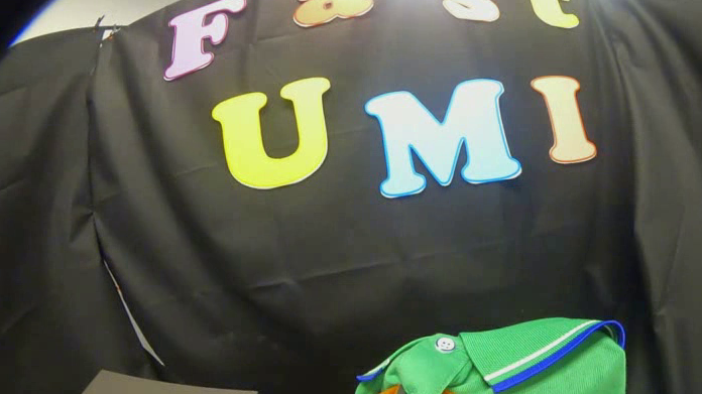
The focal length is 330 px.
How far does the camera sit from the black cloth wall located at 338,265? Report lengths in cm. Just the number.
86.0
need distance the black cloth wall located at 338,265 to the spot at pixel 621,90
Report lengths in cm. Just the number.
105.3
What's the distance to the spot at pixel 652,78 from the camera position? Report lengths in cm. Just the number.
60.9
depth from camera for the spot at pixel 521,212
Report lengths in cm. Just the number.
78.3
